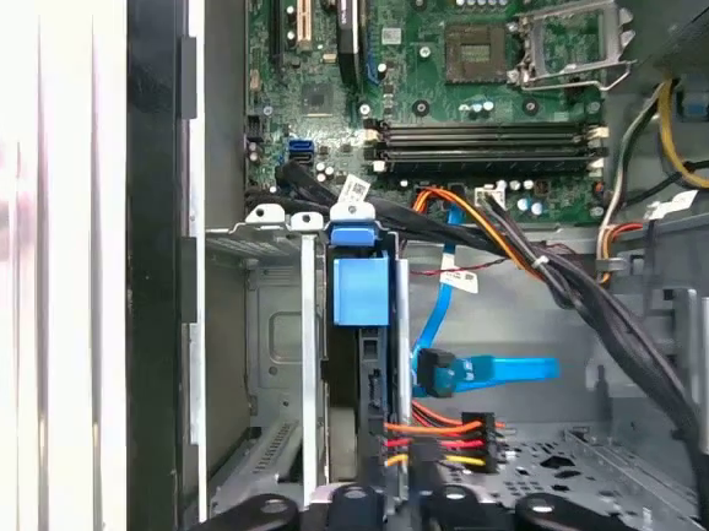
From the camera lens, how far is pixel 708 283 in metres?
0.228

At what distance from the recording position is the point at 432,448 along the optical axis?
15.3cm

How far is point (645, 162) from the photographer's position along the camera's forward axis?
339 millimetres

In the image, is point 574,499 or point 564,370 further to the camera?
point 564,370

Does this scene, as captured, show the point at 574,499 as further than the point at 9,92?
No

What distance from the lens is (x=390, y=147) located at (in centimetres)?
32.5

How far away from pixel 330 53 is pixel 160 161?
20.4cm

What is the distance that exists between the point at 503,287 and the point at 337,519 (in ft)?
0.898

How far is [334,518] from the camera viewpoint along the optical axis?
0.099 metres

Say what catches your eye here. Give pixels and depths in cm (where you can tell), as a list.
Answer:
- black plug (479, 435): 19.6 cm
- motherboard (466, 75): 33.5 cm
- blue cable (485, 370)

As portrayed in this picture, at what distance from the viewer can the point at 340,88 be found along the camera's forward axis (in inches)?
13.36

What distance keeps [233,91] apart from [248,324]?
156 mm

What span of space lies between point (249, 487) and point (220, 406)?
0.061 metres

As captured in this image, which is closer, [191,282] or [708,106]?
[191,282]

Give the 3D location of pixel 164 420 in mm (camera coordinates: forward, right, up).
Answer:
(174, -68, -55)

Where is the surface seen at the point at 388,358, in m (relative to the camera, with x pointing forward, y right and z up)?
(0.199, 0.014, -0.038)

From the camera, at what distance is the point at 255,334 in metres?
0.346

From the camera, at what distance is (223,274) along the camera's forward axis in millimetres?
294
